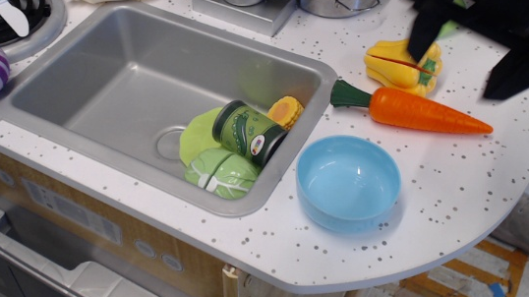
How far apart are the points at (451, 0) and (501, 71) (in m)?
0.06
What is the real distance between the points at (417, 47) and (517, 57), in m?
0.06
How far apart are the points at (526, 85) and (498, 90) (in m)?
0.02
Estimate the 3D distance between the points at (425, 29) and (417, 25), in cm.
0.5
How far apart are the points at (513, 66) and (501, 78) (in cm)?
1.3
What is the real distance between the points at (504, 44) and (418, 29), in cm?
4.9
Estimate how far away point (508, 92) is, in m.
0.36
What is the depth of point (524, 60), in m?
0.34
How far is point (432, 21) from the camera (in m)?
0.34
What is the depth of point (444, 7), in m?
0.34
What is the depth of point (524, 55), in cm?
33.9
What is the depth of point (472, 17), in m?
0.34
